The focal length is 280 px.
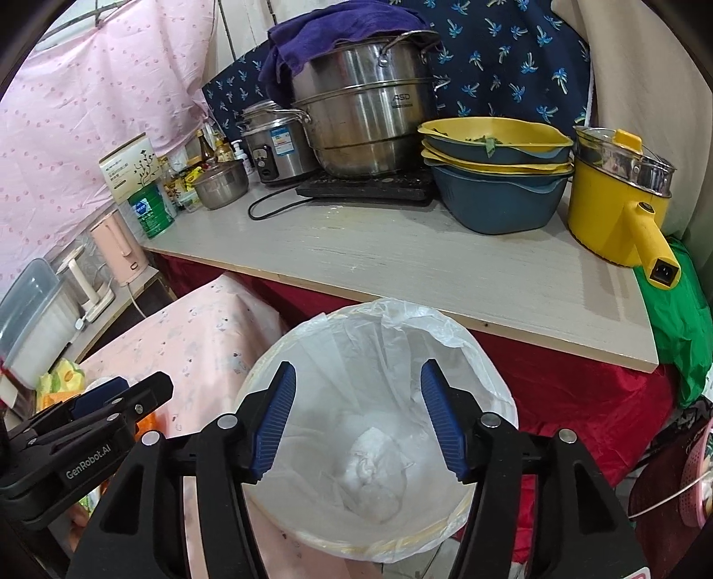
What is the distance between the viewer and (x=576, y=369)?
32.9cm

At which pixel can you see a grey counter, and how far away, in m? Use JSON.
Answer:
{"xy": [446, 263], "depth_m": 0.325}

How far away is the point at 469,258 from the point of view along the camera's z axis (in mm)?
323

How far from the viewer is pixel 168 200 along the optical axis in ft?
2.719

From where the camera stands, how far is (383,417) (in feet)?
1.354

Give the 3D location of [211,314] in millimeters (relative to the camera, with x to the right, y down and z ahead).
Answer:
(-232, 24, 392)

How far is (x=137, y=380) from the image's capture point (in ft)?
1.055

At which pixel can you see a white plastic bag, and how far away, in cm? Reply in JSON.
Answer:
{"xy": [428, 325], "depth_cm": 25.7}

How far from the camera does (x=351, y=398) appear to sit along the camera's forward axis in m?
0.394

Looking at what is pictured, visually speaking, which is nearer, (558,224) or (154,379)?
(154,379)

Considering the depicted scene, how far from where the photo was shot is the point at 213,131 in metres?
1.002

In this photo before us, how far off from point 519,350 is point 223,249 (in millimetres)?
523

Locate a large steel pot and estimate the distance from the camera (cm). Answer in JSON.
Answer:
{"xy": [366, 116], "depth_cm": 38.9}

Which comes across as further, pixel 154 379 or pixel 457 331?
pixel 457 331

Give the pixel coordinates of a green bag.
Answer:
(682, 321)

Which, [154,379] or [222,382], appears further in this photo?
[222,382]

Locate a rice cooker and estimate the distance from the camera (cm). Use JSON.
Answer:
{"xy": [276, 147], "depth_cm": 62.3}

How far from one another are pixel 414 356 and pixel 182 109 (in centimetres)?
132.0

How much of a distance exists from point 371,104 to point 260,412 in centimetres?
46.5

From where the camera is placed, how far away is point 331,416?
386 mm

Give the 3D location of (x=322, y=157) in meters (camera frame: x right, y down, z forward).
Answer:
(-0.072, -0.282, 0.495)

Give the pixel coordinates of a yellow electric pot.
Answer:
[615,209]

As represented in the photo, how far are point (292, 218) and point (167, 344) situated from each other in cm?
33.3
